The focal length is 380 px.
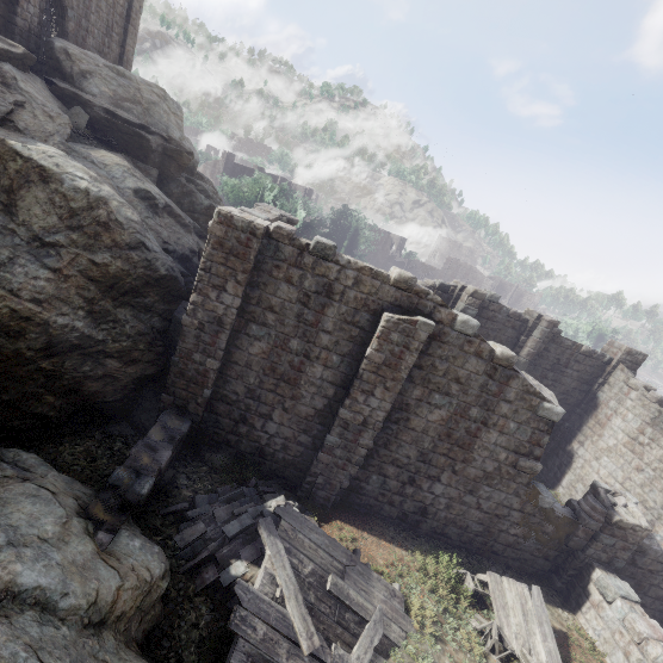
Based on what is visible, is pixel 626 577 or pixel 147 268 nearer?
pixel 147 268

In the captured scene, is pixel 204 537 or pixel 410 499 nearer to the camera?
pixel 204 537

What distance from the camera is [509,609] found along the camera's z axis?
34.5 ft

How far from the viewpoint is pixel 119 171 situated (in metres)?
12.9

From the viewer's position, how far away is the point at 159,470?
9069mm

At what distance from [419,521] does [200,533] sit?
7329 millimetres

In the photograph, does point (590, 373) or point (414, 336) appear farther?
point (590, 373)

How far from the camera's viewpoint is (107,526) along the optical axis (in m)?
7.13

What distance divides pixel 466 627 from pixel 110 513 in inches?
368

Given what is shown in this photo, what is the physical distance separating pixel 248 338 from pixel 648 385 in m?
19.5

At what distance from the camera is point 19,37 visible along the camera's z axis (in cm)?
1513

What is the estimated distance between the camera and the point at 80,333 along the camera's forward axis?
9425mm

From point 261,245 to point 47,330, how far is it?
560cm

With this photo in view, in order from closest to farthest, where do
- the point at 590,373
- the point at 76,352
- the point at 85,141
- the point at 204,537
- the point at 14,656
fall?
1. the point at 14,656
2. the point at 204,537
3. the point at 76,352
4. the point at 85,141
5. the point at 590,373

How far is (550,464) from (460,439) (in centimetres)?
1416

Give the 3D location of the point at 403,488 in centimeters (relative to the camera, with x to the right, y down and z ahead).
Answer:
(230, 507, 1242)

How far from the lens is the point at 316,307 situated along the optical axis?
415 inches

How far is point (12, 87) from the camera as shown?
1167 cm

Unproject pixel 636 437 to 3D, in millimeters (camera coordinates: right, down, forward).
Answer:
(13971, 4865, 18279)

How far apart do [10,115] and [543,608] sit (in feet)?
65.2

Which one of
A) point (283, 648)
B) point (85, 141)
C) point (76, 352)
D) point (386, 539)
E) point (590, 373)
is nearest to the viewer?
point (283, 648)

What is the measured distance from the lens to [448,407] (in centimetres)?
1150

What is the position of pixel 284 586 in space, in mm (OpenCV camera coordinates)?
(-975, 5172, 7650)
